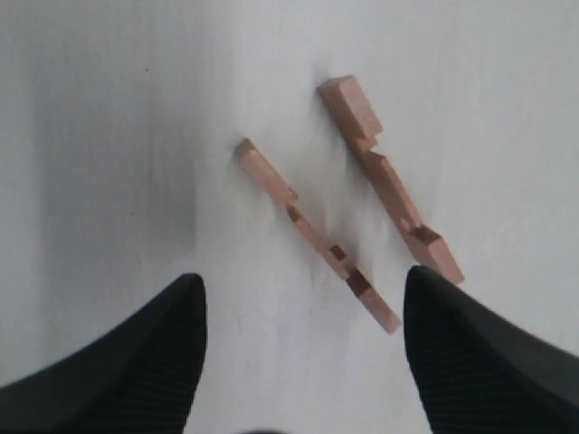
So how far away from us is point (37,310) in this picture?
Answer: Around 5.9 in.
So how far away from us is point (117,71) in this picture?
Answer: Around 5.4 in.
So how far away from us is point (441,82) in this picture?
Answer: Around 6.2 in.
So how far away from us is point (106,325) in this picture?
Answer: Around 6.1 in.
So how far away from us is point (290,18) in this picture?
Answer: Around 5.6 in.
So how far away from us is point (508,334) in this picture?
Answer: Around 3.2 in.
